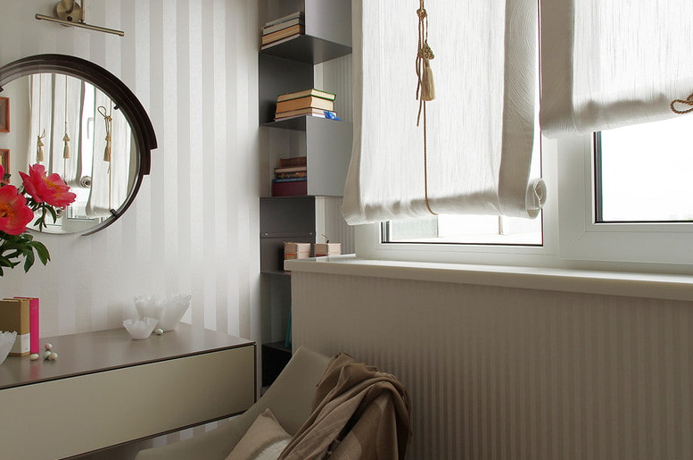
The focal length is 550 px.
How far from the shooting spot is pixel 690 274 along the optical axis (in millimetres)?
1244

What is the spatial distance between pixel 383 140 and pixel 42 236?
1320mm

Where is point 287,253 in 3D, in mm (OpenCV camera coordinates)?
(-288, 112, 2697)

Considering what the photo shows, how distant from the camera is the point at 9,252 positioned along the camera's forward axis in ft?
6.91

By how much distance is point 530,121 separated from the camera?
1.44 m

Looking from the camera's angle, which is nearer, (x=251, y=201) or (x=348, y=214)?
(x=348, y=214)

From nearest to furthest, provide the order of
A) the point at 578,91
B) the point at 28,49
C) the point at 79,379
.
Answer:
the point at 578,91 → the point at 79,379 → the point at 28,49

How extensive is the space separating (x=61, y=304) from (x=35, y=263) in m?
0.19

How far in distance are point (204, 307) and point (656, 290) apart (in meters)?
1.91

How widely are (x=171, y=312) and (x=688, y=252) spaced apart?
5.74ft

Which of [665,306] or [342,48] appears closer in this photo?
[665,306]

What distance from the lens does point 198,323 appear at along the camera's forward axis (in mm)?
2505

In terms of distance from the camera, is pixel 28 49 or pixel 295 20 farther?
pixel 295 20

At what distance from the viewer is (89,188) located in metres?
2.14

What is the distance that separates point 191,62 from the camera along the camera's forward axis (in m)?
2.45

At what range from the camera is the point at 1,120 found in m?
1.92

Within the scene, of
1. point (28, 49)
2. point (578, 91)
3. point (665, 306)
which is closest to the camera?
point (665, 306)

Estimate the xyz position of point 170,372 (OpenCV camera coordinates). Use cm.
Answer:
(-59, 47, 184)

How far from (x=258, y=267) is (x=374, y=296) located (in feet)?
3.73

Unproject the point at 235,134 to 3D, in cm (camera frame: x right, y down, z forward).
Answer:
(-53, -45, 261)

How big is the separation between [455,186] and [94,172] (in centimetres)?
142

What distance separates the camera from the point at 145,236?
91.1 inches

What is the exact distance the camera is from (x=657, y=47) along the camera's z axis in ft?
3.96
